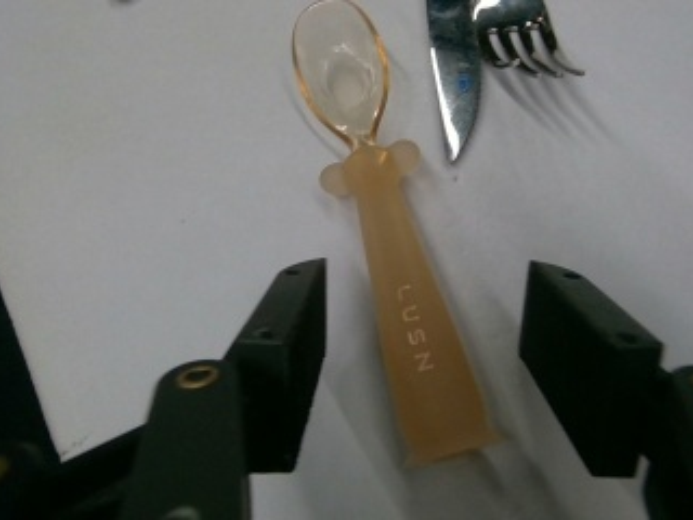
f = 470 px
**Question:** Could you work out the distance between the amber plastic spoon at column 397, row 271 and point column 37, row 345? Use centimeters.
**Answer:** 9.5 cm

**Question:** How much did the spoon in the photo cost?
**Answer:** The photo doesn't show what the spoon cost, so I can't tell.

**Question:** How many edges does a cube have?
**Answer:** Twelve edges

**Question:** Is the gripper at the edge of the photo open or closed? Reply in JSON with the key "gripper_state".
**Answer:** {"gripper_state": "open"}

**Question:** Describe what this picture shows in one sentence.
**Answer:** A translucent amber spoon marked LUSN lies on a white surface between two black gripper jaws, with part of a metal knife and a fork near the top.

